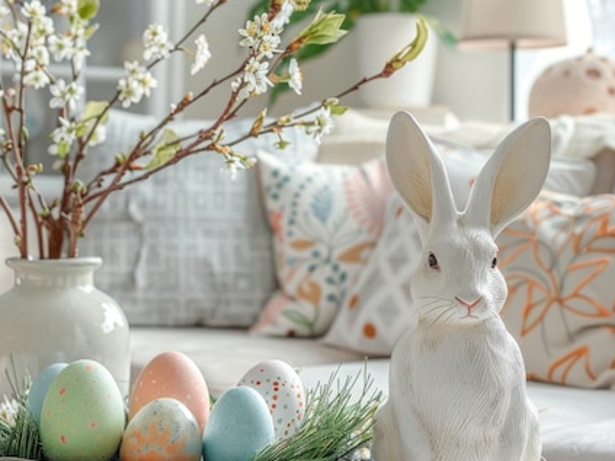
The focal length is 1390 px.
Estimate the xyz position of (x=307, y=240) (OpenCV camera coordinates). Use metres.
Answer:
(0.00, 0.02, 2.73)

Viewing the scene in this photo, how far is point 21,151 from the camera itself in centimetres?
155

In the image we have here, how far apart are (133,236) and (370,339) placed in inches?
22.2

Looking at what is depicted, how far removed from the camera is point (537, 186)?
1157 millimetres

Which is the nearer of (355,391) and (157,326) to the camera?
(355,391)

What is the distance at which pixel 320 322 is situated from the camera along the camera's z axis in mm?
2690

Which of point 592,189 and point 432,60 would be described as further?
point 432,60

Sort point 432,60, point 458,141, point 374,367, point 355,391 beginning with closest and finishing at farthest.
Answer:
point 355,391 → point 374,367 → point 458,141 → point 432,60

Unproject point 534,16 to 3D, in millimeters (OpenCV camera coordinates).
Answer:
(524, -494, 3233)

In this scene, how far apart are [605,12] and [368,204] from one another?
3.79 ft

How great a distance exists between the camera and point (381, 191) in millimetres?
2735

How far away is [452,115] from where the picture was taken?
3.82 m

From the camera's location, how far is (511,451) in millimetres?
1130

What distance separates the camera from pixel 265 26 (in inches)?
52.7

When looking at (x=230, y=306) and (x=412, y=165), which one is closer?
(x=412, y=165)

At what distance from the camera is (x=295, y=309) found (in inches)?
106

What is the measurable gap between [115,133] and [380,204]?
1.95ft

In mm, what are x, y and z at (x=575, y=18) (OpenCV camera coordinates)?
(698, -554, 3654)

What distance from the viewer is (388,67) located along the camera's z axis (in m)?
1.36

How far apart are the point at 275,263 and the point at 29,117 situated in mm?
1180

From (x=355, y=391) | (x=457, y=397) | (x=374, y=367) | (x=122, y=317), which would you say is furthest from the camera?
(x=374, y=367)

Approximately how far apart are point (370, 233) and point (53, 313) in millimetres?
1243

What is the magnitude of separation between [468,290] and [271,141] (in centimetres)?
182
